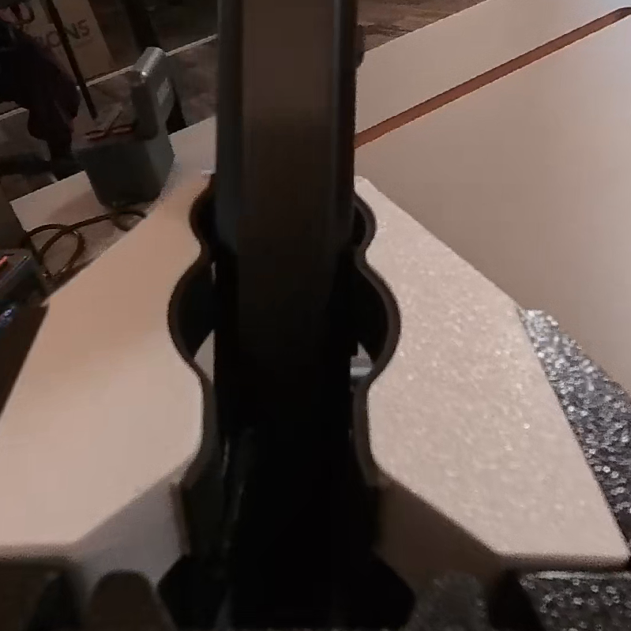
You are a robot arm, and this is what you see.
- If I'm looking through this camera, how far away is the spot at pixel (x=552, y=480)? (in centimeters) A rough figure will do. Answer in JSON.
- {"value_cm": 7}
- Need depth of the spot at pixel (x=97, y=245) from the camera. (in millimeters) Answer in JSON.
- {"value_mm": 404}
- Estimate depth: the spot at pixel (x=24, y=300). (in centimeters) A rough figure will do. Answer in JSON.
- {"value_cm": 30}
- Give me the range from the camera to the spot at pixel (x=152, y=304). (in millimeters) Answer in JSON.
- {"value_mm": 94}
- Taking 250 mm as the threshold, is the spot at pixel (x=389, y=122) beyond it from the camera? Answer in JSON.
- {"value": true}
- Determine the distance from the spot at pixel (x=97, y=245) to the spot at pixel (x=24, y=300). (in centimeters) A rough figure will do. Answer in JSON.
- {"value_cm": 11}
